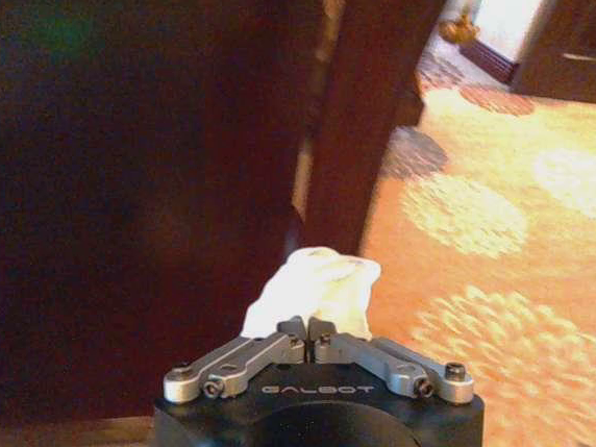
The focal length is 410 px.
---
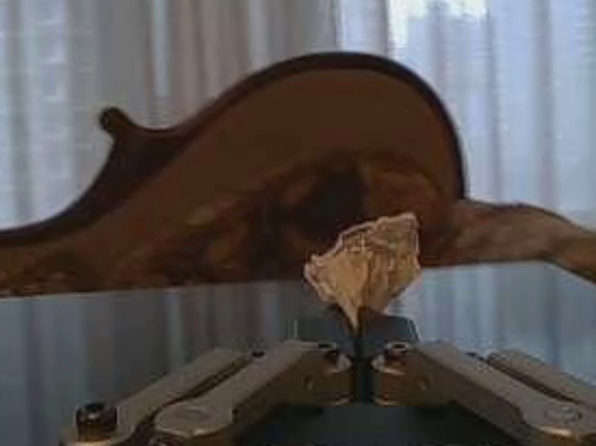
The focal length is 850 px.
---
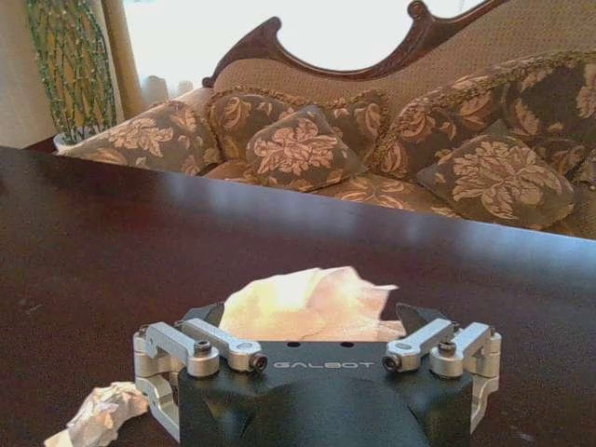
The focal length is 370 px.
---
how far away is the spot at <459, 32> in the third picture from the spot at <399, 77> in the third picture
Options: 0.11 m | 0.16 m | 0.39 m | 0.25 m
0.25 m
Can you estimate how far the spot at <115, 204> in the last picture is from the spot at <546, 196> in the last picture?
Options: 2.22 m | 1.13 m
1.13 m
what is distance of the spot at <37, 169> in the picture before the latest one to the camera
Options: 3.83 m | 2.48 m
2.48 m
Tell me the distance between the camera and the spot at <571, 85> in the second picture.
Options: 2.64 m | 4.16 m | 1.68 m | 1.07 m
2.64 m
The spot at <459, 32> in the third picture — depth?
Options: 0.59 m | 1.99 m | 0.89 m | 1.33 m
1.33 m
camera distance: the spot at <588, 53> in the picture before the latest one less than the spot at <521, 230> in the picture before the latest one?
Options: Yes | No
No
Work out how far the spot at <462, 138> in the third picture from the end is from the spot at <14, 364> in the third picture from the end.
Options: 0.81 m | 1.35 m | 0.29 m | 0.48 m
1.35 m
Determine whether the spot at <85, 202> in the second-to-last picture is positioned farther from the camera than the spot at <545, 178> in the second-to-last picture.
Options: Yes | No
No
